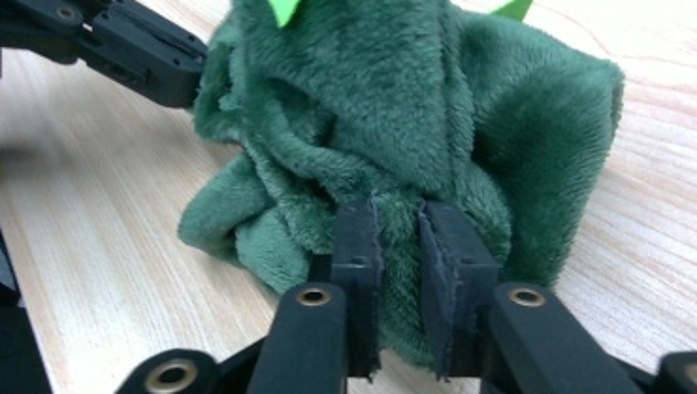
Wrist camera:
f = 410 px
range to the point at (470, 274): 2.7 in
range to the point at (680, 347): 4.2 in
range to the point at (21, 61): 12.0 in
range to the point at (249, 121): 4.9 in
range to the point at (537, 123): 4.0 in
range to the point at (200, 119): 6.4 in
